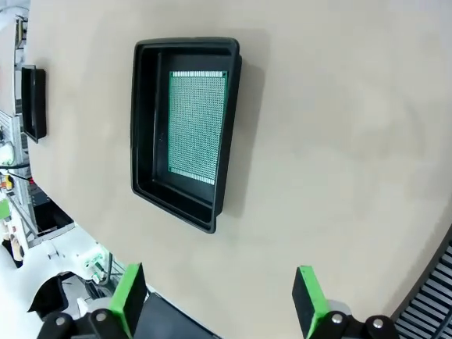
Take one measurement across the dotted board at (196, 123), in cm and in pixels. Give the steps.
Real span: about 11.9 cm
Endpoints: (194, 179), (198, 71)
Apparent span = sqrt((198 - 194)^2 + (179 - 71)^2) = 108 px
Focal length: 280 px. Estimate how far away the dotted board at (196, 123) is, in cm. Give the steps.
Distance from the camera = focal length * real span / apparent span = 280 * 11.9 / 108 = 30.9 cm
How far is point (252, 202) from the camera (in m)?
0.28
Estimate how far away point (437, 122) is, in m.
0.16
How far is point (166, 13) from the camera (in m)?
0.28
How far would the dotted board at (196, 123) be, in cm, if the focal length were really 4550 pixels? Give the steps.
Distance from the camera = focal length * real span / apparent span = 4550 * 11.9 / 108 = 501.3 cm
